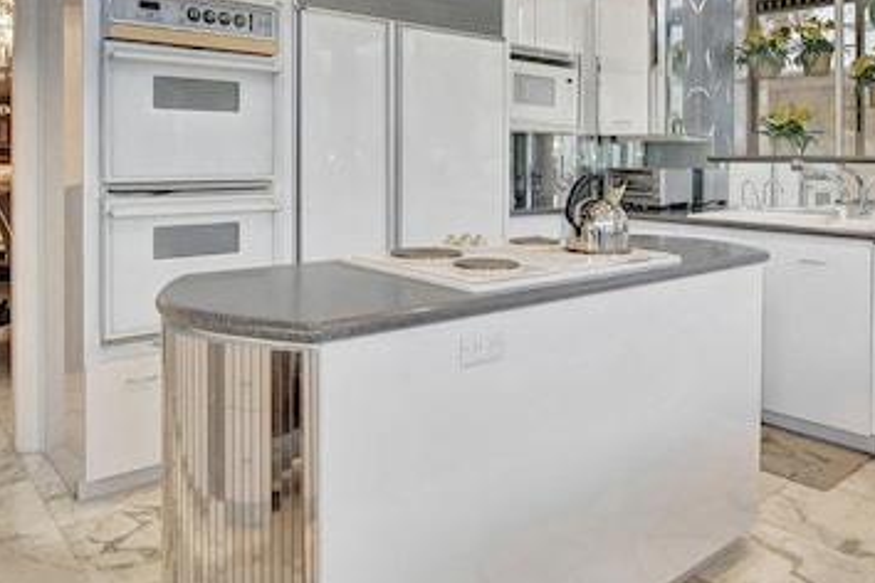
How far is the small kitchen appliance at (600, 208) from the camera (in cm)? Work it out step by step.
Endpoints: (596, 172), (596, 253)
Actual span ≈ 22.1 cm
Apparent span = 253 - 172 = 81 px
Focal length ≈ 790 px
Depth = focal length × actual span / apparent span = 790 × 22.1 / 81 = 215.5 cm
